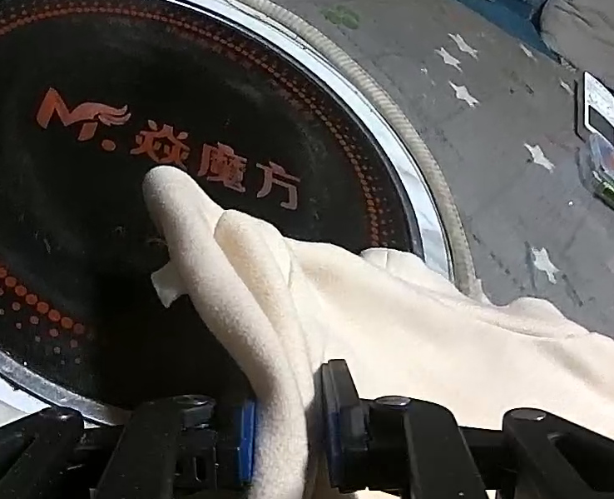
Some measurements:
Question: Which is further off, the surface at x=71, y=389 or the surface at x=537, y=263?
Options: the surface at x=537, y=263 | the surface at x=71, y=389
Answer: the surface at x=537, y=263

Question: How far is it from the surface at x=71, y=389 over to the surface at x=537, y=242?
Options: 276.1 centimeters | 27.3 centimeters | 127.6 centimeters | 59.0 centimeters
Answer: 27.3 centimeters

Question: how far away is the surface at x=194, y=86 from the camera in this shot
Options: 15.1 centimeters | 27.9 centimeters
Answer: 27.9 centimeters

